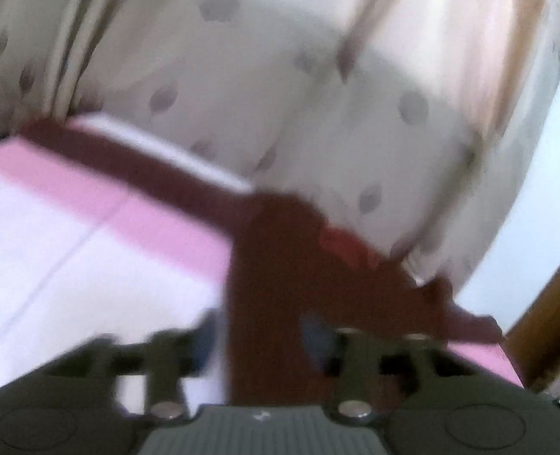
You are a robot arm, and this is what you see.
**Question:** Is the surface at x=242, y=184 further away from the camera than the surface at x=429, y=270?
**Answer:** Nope

**Question:** Is the surface at x=309, y=168 further away from the camera than the surface at x=115, y=302?
**Answer:** Yep

**Question:** Is the surface at x=209, y=85 further away from the camera than the surface at x=502, y=283?
**Answer:** Nope

**Question:** For this image, determine the depth of the surface at x=496, y=145. (Unit: cm) A rough figure will do. Spell it out.
**Answer:** Fifty-nine centimetres

**Question:** Using depth, how far is the surface at x=309, y=168 from the surface at x=242, y=184 in cm? A rough figure will do. Spell it out.
**Answer:** Fifteen centimetres

**Question:** What is the direct line distance between the surface at x=496, y=145 and the surface at x=502, y=283 in cm? A rough figure will do. Spell it out.
**Answer:** Fifty-one centimetres

